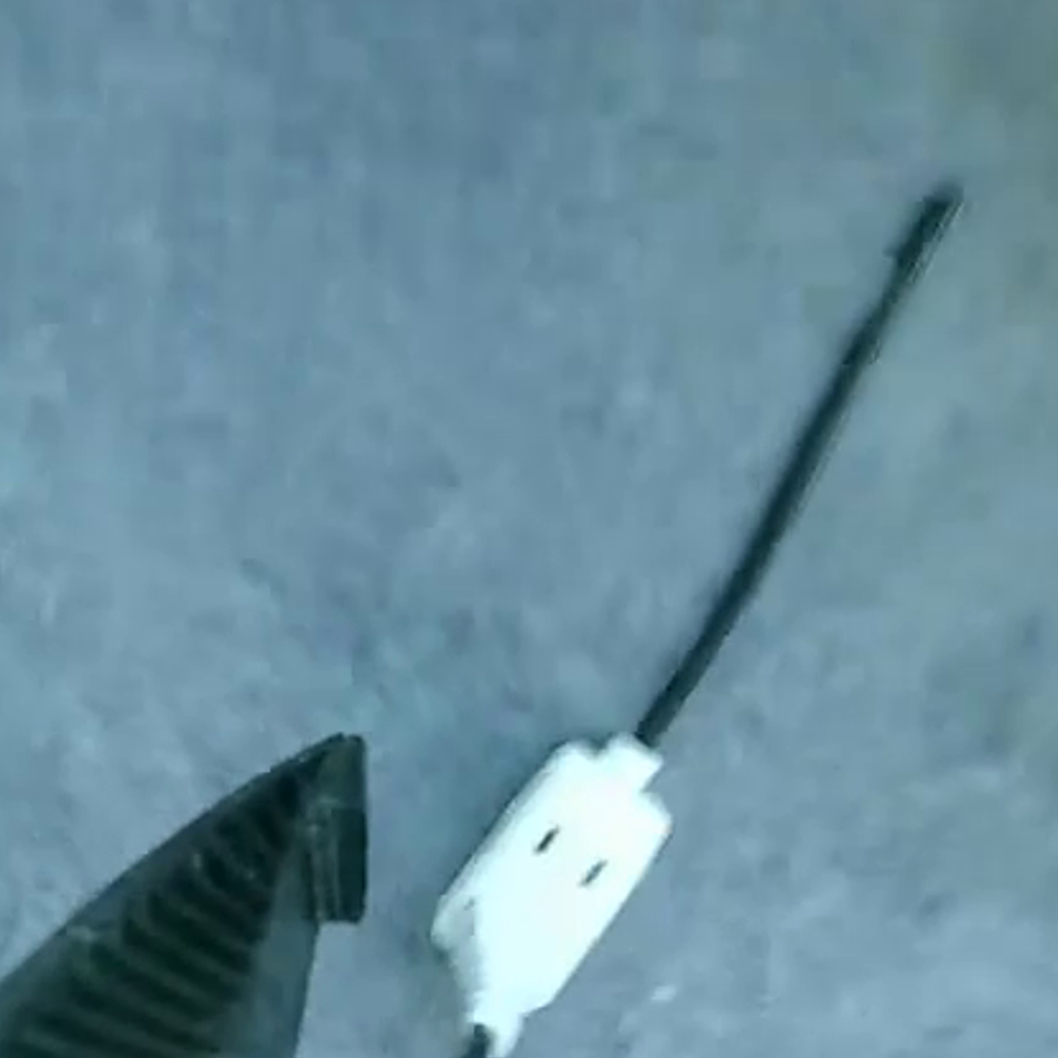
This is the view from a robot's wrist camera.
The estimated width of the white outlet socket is 3 cm.
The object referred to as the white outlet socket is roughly 7 cm long.
